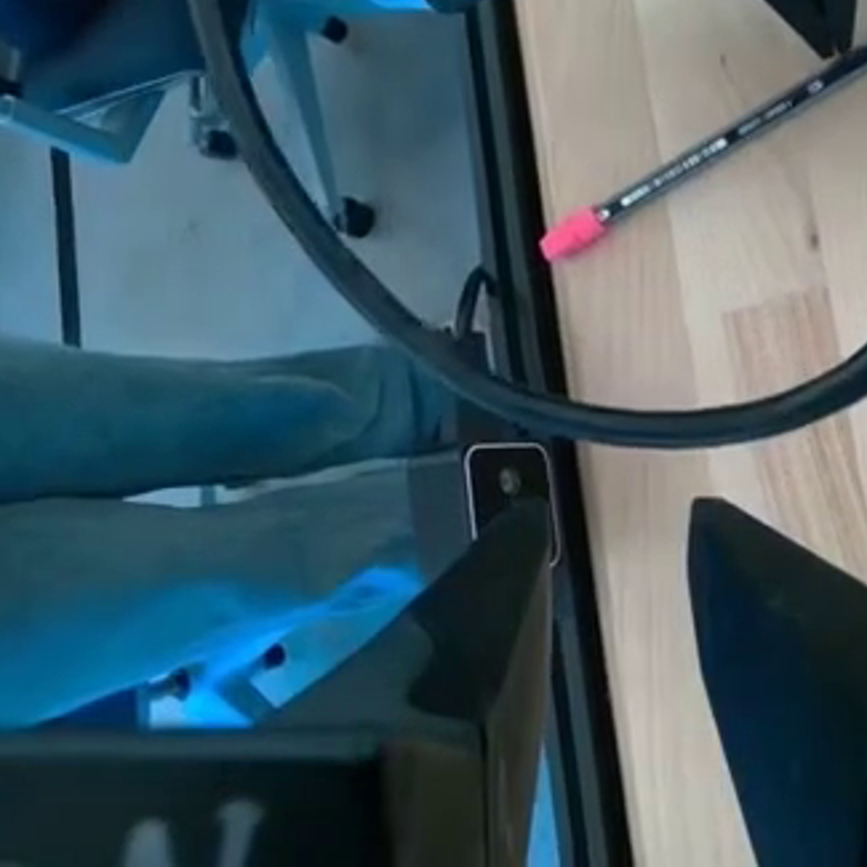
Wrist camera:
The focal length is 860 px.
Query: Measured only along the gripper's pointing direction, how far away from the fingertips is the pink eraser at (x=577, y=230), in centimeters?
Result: 20.8 cm
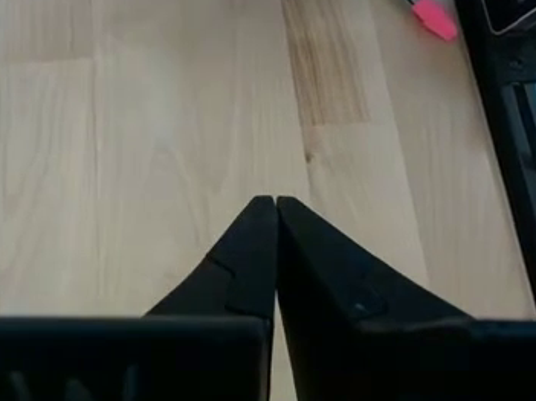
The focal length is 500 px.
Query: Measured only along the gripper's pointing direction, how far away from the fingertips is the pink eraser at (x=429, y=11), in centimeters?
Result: 16.6 cm
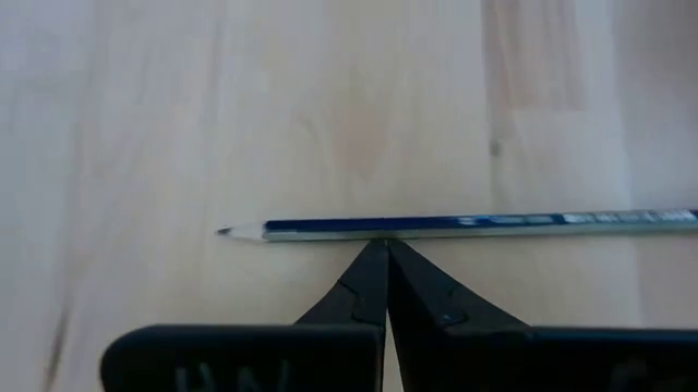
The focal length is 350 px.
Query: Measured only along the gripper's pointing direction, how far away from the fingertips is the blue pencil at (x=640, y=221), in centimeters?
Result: 1.0 cm
